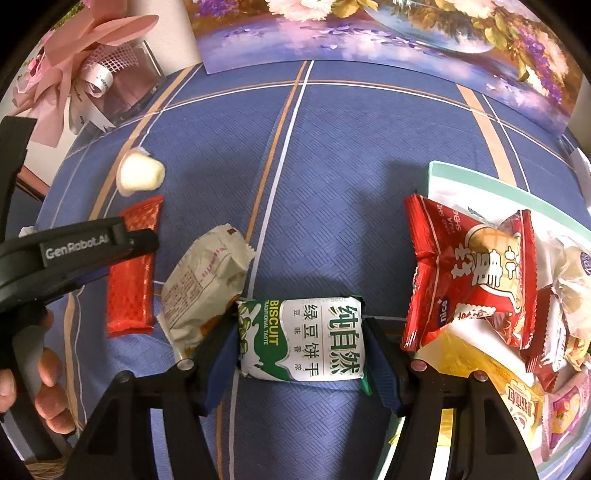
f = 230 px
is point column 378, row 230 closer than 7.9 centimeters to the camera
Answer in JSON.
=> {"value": false}
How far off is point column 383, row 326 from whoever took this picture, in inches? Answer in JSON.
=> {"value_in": 4.8}
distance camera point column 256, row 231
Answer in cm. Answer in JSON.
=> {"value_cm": 14.8}
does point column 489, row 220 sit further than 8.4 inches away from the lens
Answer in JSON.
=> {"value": false}
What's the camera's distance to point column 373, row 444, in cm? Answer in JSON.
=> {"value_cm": 10.0}
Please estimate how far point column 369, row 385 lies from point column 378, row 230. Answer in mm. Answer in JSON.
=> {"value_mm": 93}
